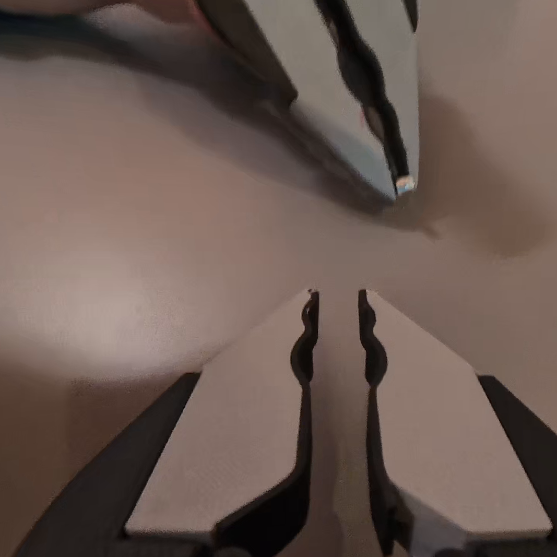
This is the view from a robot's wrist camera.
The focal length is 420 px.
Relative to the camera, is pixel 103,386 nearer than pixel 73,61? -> yes
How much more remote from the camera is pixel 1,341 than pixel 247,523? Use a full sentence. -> The camera's distance to pixel 1,341 is greater than its distance to pixel 247,523 by 158 millimetres.
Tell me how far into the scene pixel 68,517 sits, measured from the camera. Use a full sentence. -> As far as I can tell, pixel 68,517 is 66 millimetres from the camera.
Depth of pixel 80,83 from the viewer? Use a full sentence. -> The distance from the camera to pixel 80,83 is 294 millimetres.
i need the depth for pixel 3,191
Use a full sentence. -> The z-distance from the camera to pixel 3,191 is 262 millimetres.
